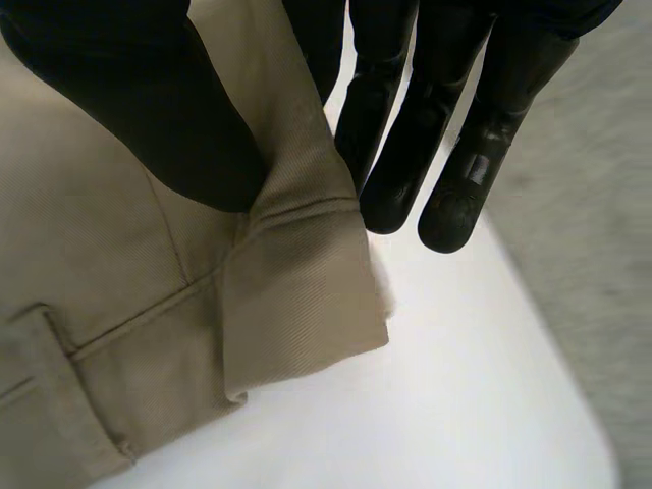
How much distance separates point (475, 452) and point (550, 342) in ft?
0.86

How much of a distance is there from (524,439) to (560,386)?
0.447ft

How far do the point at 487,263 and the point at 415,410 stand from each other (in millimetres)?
271

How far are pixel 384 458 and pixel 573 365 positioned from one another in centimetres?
40.1

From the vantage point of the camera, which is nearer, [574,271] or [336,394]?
[336,394]

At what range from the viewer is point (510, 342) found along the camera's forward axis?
22.08 inches

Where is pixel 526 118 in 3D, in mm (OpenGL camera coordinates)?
(306, 184, -598)

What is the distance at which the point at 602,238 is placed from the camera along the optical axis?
0.56 meters

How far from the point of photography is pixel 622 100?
52.3cm

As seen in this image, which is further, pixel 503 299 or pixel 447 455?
pixel 503 299

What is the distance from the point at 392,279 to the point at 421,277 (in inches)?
1.98

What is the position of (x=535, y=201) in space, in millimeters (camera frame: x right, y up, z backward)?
(324, 61, -608)

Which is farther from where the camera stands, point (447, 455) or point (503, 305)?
point (503, 305)

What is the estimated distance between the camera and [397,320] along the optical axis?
1.497 ft

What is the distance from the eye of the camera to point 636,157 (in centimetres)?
52.4

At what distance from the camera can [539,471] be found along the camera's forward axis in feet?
1.64

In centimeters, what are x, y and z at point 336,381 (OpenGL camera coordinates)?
(1.4, -13.4, -38.4)

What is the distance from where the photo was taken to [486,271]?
58.9cm

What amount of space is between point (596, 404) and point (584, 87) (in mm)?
467

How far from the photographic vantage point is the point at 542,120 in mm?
585

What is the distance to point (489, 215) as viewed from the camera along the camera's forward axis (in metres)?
0.65
